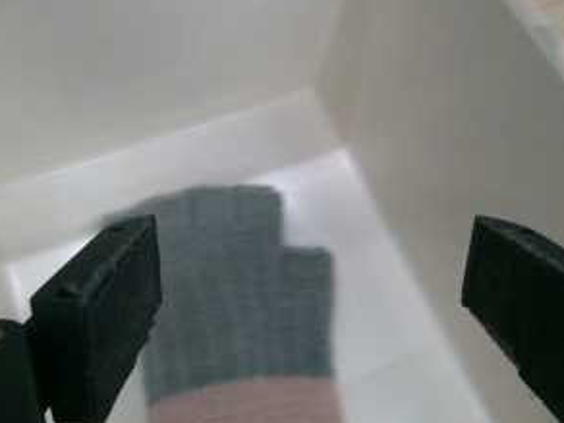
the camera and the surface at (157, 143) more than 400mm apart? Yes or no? No
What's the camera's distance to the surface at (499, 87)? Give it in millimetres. 165
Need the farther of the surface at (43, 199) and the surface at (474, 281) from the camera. surface at (43, 199)
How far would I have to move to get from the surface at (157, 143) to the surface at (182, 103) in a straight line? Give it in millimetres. 30
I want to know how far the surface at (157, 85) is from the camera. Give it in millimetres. 227
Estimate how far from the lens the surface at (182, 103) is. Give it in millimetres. 245
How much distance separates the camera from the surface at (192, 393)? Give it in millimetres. 213
